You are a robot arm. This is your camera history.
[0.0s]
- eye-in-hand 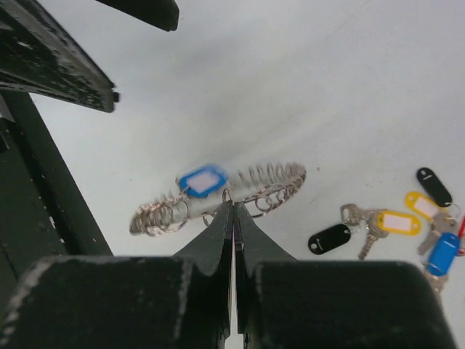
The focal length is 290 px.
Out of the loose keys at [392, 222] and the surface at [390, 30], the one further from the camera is the surface at [390, 30].
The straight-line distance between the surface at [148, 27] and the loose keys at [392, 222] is 0.378 meters.
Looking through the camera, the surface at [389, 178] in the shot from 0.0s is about 0.320 meters away.
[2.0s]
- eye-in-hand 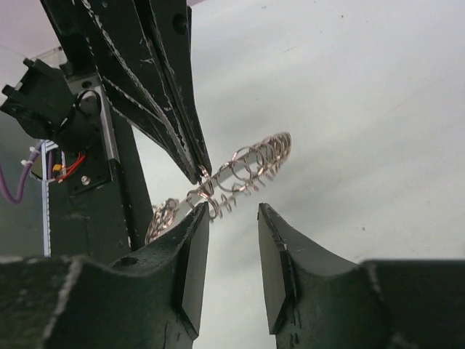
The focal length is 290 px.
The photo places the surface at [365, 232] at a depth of 0.344 meters.
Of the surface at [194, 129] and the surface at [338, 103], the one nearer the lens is the surface at [194, 129].
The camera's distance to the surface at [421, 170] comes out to 0.366 meters.
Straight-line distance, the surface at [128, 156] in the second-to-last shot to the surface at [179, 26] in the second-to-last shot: 0.178 meters.
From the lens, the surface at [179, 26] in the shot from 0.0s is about 0.363 meters away.
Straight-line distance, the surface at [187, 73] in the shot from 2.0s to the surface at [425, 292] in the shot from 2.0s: 0.139 meters.
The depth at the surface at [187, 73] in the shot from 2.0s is 0.145 meters.
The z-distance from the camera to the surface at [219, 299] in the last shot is 0.341 meters.
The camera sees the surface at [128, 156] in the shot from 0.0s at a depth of 0.336 meters.
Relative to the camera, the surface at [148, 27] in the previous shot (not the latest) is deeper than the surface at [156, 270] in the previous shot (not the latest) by 0.331 meters.
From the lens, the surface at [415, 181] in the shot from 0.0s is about 0.318 meters away.
